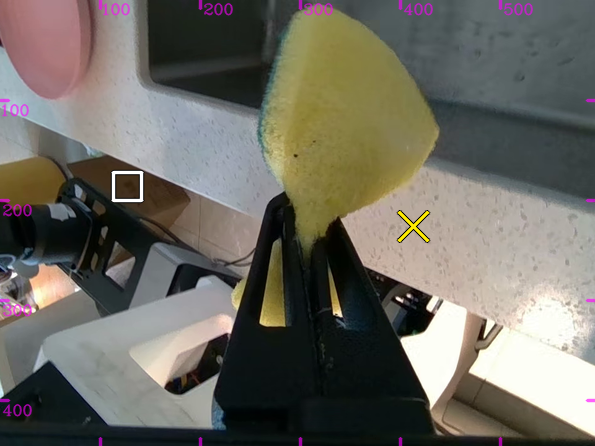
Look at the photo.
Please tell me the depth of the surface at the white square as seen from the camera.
149.8 centimeters.
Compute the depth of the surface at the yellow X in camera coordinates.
31.5 centimeters.
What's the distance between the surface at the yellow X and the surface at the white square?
140.6 centimeters.
